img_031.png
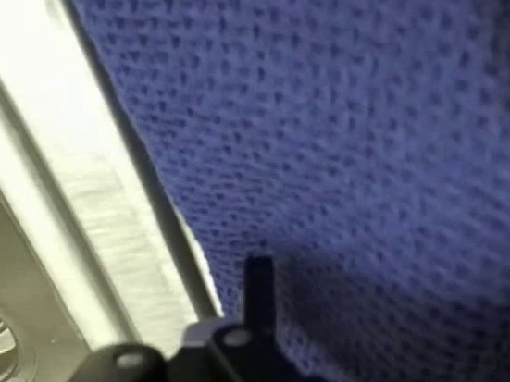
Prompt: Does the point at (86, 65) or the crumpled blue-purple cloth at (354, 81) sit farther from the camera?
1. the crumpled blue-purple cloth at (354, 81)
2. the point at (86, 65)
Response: 2

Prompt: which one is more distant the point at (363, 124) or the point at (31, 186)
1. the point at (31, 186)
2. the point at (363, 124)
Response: 1

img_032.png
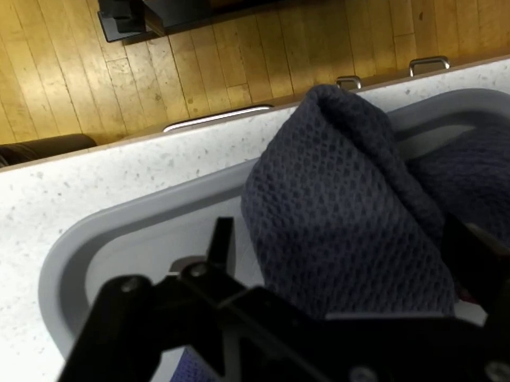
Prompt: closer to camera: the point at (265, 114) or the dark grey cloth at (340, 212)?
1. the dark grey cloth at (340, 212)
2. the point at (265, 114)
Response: 1

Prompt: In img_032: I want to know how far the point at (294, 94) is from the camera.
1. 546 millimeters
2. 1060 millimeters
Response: 2

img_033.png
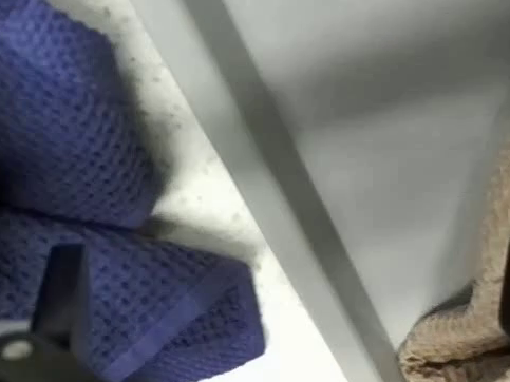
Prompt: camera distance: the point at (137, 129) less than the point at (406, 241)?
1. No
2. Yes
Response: 2

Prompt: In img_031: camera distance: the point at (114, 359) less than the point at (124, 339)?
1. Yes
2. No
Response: 1

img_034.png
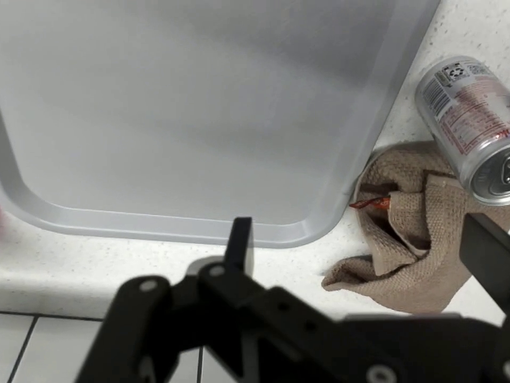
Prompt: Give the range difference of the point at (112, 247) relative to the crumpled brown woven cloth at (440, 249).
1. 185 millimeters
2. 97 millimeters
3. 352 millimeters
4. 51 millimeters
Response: 2

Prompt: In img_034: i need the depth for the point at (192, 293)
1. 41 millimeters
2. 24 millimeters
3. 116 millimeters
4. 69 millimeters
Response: 3

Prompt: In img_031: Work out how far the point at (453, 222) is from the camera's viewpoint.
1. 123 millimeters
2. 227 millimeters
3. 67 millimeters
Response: 1

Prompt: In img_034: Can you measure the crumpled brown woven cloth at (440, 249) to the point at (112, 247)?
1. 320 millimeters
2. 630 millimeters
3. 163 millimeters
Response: 1

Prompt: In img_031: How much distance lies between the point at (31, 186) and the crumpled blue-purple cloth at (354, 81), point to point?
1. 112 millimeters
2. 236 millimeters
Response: 1

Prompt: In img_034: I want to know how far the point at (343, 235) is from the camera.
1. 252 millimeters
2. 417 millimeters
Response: 2

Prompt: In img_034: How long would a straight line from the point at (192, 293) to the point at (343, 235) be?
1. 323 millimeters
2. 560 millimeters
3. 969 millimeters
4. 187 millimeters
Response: 1

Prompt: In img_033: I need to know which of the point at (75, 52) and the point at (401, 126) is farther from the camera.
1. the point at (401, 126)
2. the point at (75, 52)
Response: 1

